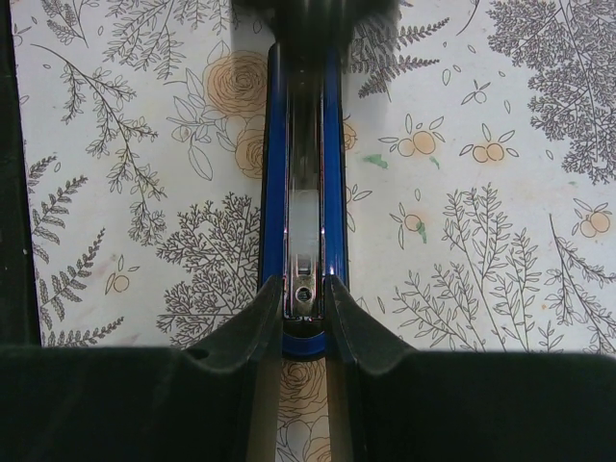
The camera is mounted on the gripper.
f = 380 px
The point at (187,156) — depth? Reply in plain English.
The distance between the camera and the point at (187,156) comes out to 0.187 meters.
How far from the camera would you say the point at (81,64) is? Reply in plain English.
The point at (81,64) is at a depth of 0.197 meters.
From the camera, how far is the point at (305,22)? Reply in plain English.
The point at (305,22) has a depth from the camera of 0.171 meters.
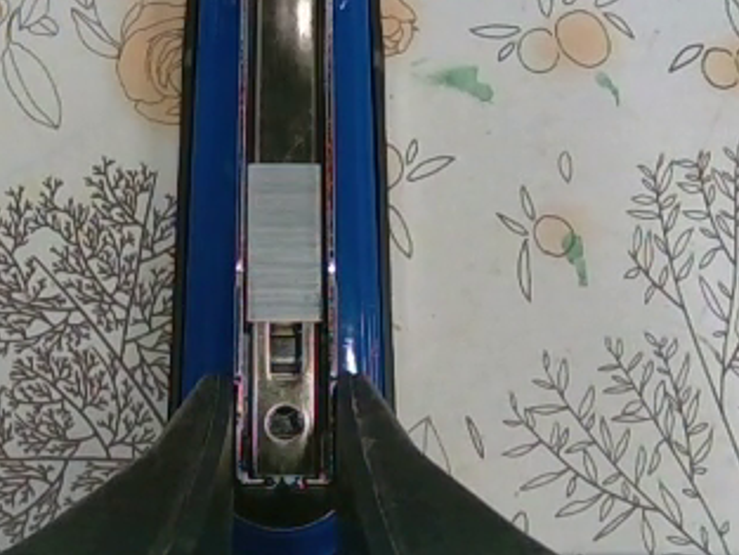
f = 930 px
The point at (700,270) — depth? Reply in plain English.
The distance between the camera and the point at (700,270) comes out to 0.187 meters.
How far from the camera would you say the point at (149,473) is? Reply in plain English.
The point at (149,473) is at a depth of 0.098 meters.
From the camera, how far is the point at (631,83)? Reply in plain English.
The point at (631,83) has a depth from the camera of 0.194 meters.
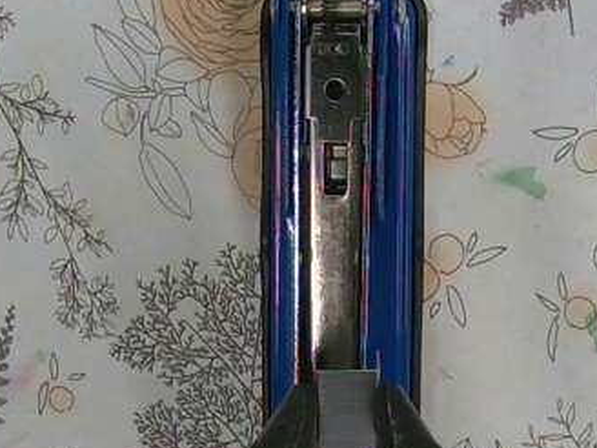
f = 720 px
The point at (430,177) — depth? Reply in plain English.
The distance between the camera and the point at (430,177) comes out to 0.172 meters.
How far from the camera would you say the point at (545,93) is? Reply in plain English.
The point at (545,93) is at a depth of 0.166 meters.
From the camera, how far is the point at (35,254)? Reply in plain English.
The point at (35,254) has a depth from the camera of 0.191 meters.
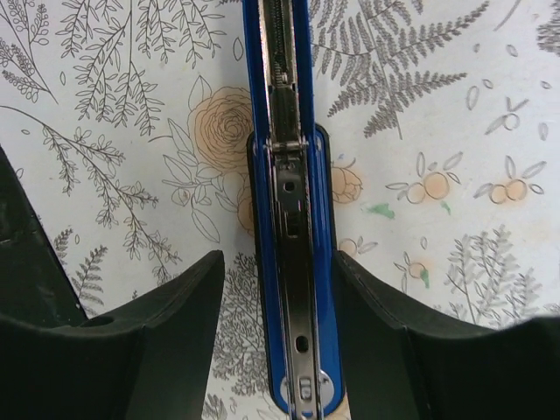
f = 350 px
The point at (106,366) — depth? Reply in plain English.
The distance between the camera and the point at (106,366) comes out to 0.051 meters.
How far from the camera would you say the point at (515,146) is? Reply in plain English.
The point at (515,146) is at a depth of 0.153 meters.
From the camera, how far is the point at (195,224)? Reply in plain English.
The point at (195,224) has a depth from the camera of 0.173 meters.
